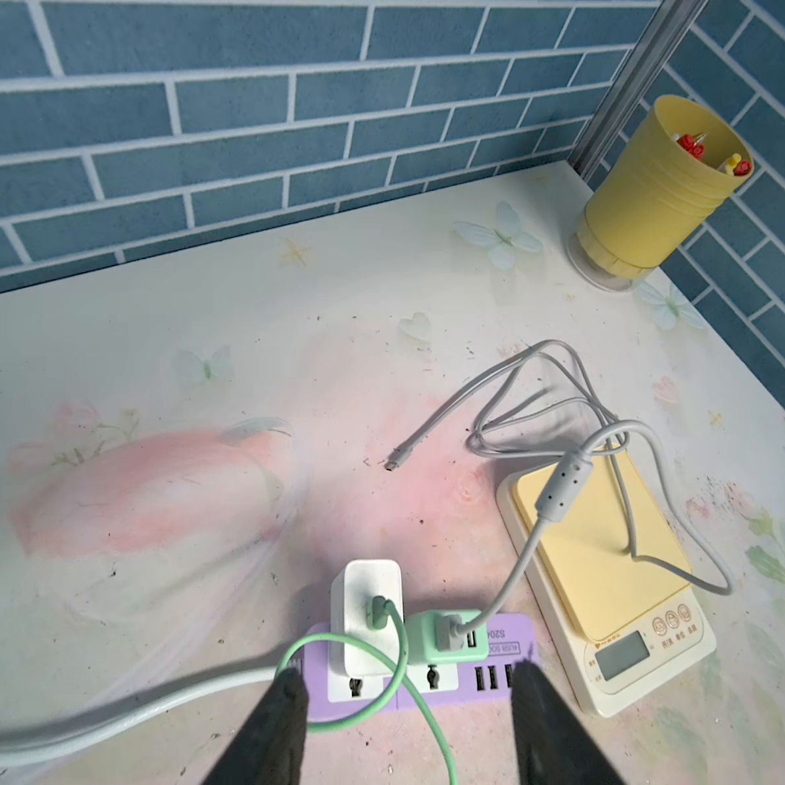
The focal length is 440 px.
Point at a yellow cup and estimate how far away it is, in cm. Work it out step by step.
Location: (659, 191)
Edge pixels: (616, 162), (702, 221)
Apparent span = √((702 - 616)² + (221 - 162)²) = 104 px
Actual span ≈ 10.3 cm
Depth = focal length · actual span / apparent span = 440 · 10.3 / 104 = 43.6 cm
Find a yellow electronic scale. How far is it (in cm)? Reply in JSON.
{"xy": [625, 617], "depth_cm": 32.9}
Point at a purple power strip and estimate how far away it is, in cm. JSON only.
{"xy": [485, 680], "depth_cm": 28.6}
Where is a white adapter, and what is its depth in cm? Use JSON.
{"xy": [367, 579], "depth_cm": 23.6}
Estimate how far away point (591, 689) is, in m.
0.312
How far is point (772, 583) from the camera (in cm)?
42.8
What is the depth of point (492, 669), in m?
0.290
